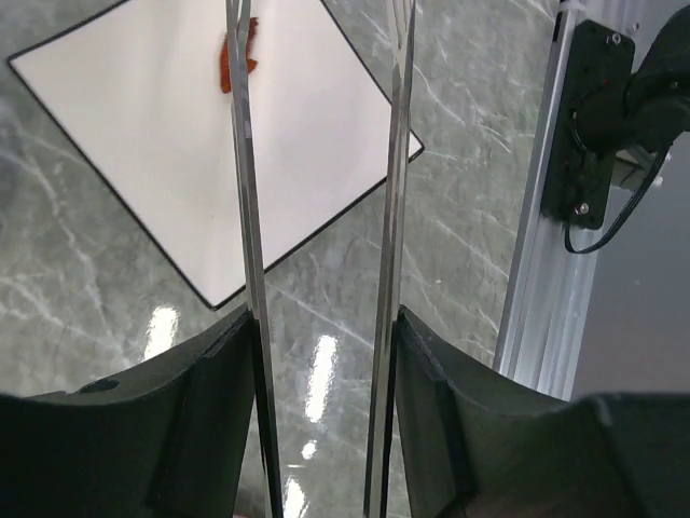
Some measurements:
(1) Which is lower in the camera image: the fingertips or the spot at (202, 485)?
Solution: The spot at (202, 485)
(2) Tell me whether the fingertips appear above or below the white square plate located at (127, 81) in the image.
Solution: Below
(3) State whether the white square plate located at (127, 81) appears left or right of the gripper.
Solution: Left
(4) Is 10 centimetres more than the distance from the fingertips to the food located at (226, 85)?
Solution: No
